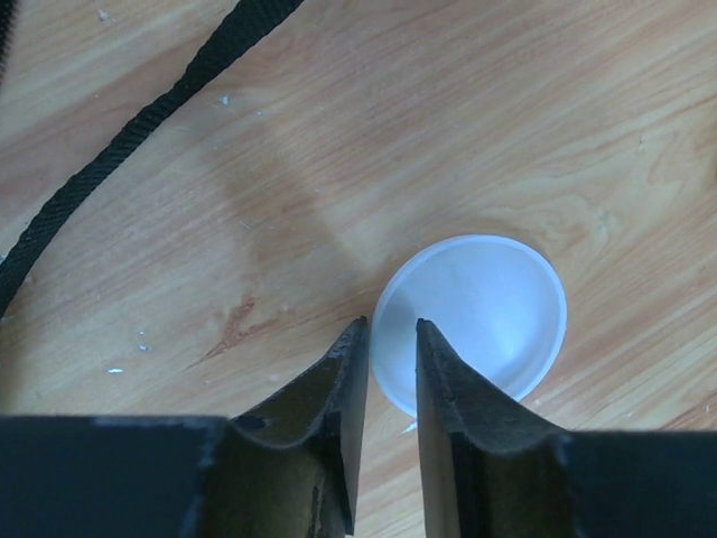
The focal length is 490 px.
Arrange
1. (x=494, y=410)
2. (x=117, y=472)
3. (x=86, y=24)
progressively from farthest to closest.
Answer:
(x=86, y=24), (x=494, y=410), (x=117, y=472)

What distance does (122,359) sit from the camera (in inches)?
5.63

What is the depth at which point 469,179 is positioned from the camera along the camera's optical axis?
0.142 metres

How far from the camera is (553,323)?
0.161m

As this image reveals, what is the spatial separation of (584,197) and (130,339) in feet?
0.471

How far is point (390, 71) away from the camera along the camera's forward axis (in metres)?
0.129

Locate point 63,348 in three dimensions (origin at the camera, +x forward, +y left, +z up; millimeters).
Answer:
(139, 81, -22)

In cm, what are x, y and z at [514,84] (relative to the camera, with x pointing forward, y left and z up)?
(13.5, -4.5, 5.3)

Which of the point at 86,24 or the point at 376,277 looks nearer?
the point at 86,24

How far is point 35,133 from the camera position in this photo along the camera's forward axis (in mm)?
120

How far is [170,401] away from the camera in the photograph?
15.0cm

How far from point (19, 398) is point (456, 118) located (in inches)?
5.73

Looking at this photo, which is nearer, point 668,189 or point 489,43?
point 489,43

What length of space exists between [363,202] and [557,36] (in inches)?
2.84

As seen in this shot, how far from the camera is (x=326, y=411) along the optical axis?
3.17 inches

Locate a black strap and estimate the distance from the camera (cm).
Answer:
[110,163], 12.4 cm

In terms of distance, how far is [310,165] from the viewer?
133 millimetres

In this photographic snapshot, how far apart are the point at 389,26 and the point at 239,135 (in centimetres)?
4.8
